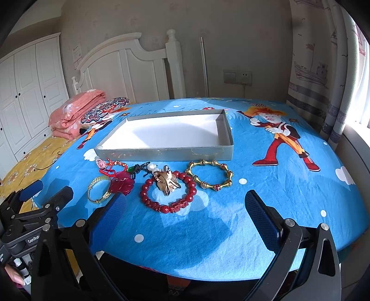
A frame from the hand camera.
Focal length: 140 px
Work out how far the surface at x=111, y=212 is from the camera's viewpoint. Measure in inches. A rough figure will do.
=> Around 3 in.
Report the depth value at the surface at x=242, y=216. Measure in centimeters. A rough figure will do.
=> That's 16 cm.
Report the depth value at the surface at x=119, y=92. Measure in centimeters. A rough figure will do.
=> I'd estimate 110 cm.
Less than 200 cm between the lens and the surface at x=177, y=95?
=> yes
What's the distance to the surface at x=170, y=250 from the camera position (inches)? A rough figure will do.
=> About 5 in.
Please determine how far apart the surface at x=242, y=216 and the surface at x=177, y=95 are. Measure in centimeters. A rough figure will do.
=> Roughly 90 cm in a straight line.
